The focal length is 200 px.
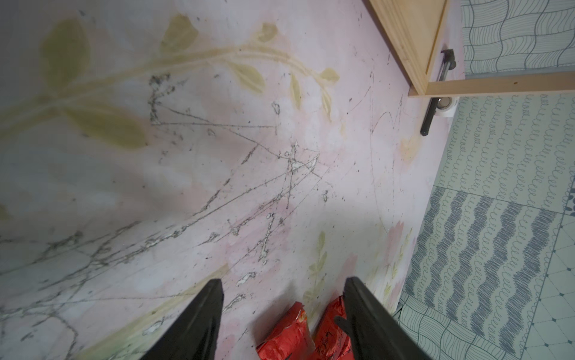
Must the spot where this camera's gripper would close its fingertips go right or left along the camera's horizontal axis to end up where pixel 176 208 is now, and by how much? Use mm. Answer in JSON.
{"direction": "left", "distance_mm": 62}

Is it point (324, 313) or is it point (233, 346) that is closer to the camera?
point (233, 346)

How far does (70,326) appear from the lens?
95 millimetres

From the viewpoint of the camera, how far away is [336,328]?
0.255 metres

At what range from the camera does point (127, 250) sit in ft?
0.340

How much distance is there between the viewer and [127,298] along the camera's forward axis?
108 mm

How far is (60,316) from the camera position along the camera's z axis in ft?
0.300

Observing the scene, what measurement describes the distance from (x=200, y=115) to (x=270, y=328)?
0.654 ft

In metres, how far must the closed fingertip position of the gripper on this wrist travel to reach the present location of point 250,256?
0.074

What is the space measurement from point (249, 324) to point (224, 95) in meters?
0.179

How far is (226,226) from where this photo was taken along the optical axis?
0.141m

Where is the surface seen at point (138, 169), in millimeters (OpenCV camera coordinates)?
(-72, -3, 100)

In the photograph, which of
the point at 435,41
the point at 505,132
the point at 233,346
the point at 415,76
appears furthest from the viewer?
the point at 505,132

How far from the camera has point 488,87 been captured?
0.259m

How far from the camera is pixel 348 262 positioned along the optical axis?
300mm

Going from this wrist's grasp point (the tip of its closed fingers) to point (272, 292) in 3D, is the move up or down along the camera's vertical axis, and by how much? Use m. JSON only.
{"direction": "down", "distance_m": 0.055}

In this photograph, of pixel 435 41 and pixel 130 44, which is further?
pixel 435 41

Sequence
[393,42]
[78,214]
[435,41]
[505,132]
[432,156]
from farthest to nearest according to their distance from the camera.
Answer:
[505,132] → [432,156] → [435,41] → [393,42] → [78,214]

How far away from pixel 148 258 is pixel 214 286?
51 millimetres

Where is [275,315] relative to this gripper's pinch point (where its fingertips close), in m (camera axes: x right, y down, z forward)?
(-0.008, 0.082, 0.109)

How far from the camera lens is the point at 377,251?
14.93 inches

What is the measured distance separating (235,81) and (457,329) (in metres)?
0.850

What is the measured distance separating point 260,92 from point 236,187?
0.064 m

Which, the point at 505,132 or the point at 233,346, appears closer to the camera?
the point at 233,346

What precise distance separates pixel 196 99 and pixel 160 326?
5.10 inches

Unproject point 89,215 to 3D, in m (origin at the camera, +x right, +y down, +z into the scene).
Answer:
(-0.088, 0.017, 0.091)

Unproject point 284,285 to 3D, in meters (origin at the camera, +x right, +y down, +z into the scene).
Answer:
(0.001, 0.104, 0.204)
